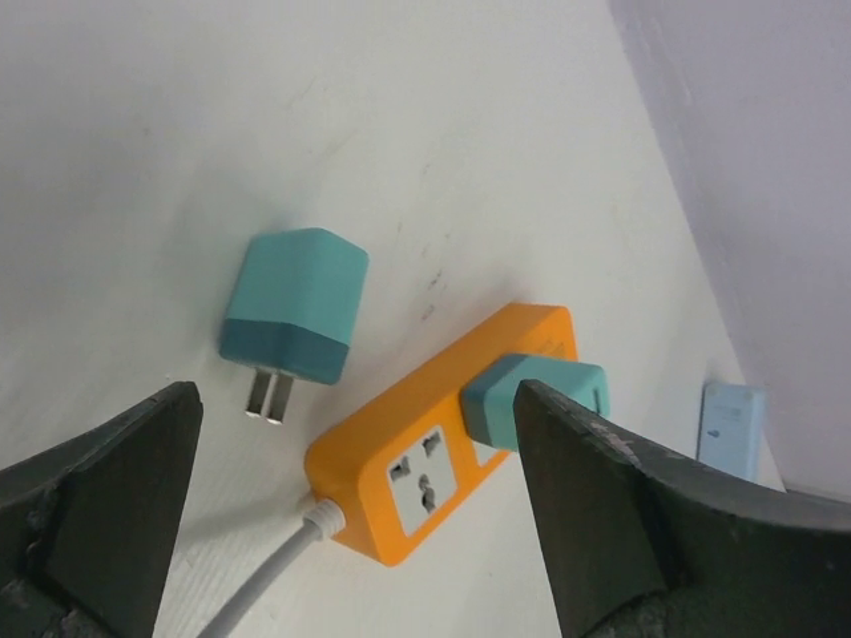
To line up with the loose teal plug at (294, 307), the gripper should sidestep left.
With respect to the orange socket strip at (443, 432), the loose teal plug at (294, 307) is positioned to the left in the frame.
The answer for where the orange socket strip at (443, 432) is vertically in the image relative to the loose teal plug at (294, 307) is down.
